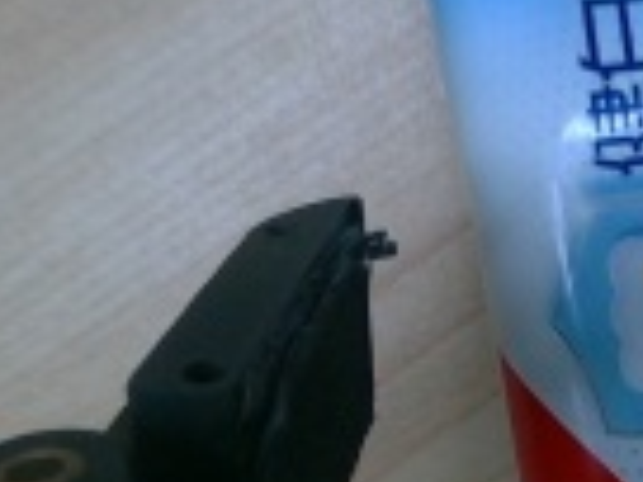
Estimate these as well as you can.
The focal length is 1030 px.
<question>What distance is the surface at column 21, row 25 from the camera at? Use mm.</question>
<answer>153 millimetres.</answer>
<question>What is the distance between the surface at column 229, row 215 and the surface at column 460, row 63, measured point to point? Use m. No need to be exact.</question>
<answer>0.04 metres.</answer>
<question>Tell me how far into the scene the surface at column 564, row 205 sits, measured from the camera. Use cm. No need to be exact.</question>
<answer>11 centimetres.</answer>
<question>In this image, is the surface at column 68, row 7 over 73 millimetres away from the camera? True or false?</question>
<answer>True.</answer>
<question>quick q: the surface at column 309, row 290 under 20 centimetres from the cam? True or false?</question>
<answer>True.</answer>
